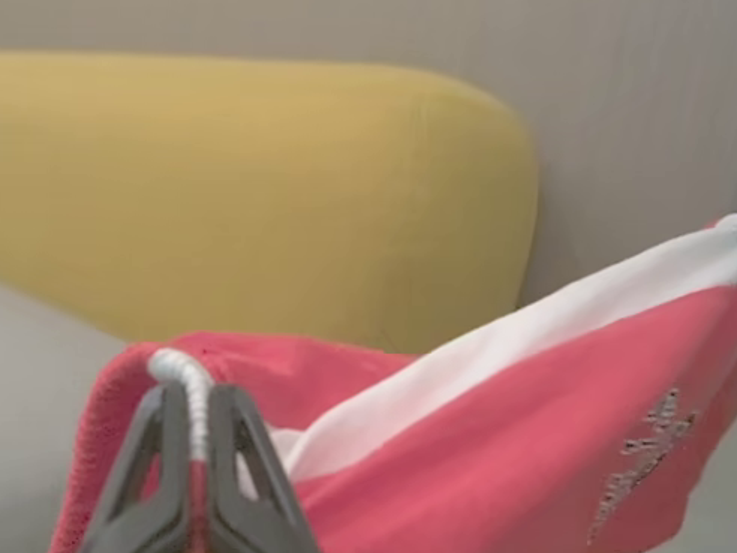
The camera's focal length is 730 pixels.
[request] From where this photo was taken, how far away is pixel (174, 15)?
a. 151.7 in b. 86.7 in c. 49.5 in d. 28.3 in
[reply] c
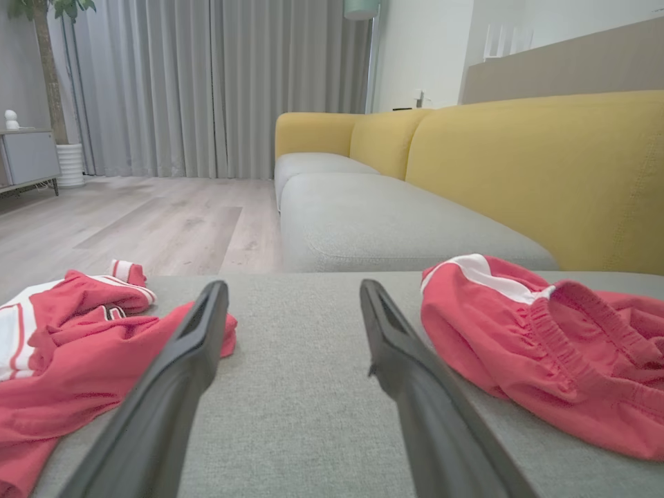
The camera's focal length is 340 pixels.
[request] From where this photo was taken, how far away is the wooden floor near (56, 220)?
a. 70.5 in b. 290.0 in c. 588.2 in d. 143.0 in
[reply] a
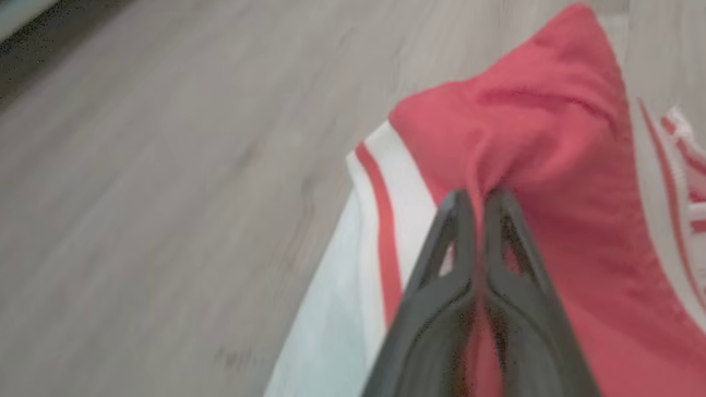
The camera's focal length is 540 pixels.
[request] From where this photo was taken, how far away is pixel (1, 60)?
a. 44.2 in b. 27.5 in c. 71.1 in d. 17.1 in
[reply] c
